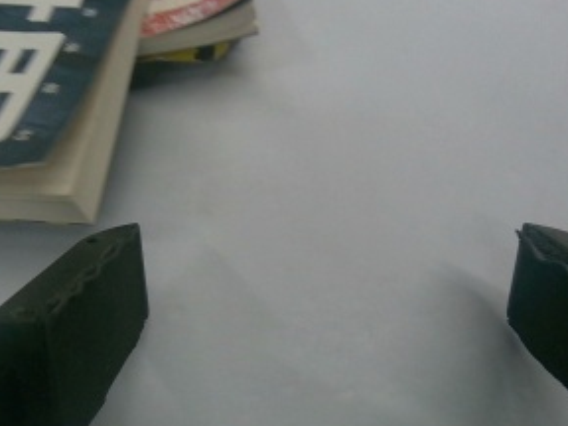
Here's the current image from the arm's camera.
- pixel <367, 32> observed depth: 15.4 centimeters
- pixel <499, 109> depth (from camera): 13.6 centimeters
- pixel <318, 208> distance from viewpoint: 11.7 centimeters
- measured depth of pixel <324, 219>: 11.5 centimeters
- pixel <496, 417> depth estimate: 9.1 centimeters
